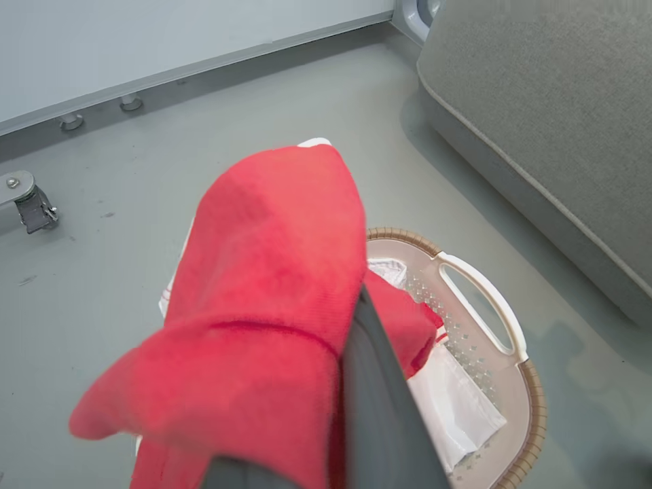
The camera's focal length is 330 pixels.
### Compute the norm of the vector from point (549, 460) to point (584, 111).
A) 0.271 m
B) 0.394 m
B)

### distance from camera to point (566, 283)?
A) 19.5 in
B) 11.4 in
A)

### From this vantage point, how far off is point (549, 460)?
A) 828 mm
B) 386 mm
B)

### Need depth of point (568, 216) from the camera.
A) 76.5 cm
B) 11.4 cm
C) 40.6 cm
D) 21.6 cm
C)

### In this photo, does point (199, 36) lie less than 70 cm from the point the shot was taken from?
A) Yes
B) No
A)

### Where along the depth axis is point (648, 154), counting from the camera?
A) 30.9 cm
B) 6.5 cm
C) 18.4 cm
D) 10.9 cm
A)

